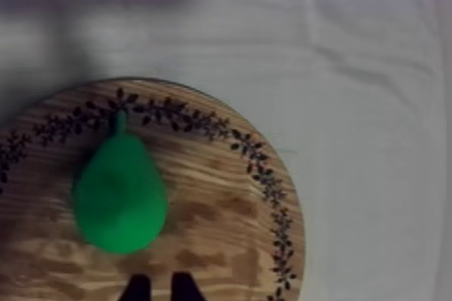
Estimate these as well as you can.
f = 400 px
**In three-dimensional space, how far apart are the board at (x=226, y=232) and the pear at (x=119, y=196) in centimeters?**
12.0 cm

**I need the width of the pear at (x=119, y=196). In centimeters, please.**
5.9 cm

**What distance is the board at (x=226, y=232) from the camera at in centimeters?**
32.5 cm

